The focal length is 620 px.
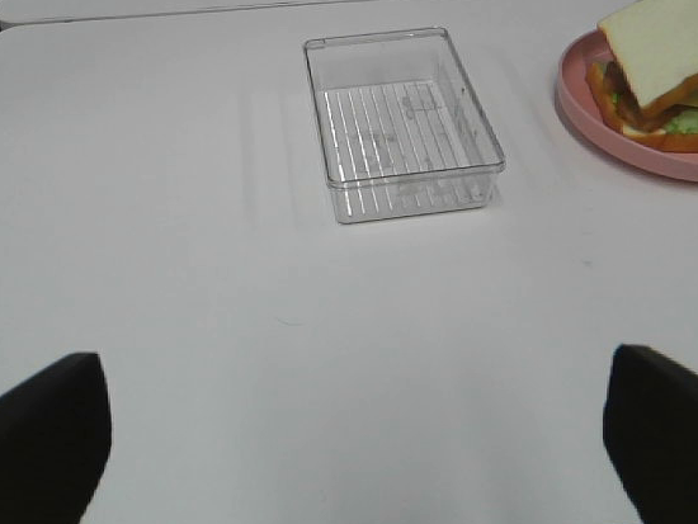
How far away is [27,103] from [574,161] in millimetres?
491

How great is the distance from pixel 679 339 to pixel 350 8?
0.473 meters

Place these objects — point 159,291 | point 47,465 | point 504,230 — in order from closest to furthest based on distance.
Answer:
1. point 47,465
2. point 159,291
3. point 504,230

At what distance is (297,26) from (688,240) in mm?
430

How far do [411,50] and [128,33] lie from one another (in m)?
0.300

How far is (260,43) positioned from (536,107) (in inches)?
11.12

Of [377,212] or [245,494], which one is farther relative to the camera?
[377,212]

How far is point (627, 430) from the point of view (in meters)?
0.114

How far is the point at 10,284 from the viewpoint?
17.56 inches

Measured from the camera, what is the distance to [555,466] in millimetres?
361

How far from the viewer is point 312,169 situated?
1.701ft

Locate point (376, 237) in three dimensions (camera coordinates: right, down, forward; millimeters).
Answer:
(21, -18, 470)

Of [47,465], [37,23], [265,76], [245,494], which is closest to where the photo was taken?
[47,465]

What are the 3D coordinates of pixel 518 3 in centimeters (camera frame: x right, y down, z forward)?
(18.7, -28.6, 67.8)

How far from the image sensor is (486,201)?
0.484 meters

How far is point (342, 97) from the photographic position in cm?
58.1

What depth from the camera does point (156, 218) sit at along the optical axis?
484 millimetres

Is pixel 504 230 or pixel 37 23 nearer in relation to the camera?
pixel 504 230

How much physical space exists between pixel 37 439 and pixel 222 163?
44.4cm

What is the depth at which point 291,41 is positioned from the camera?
0.637 meters

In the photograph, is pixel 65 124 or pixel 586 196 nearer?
pixel 586 196

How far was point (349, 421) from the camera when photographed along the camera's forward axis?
14.92 inches

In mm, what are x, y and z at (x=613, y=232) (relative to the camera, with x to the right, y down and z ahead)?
(199, -22, 471)
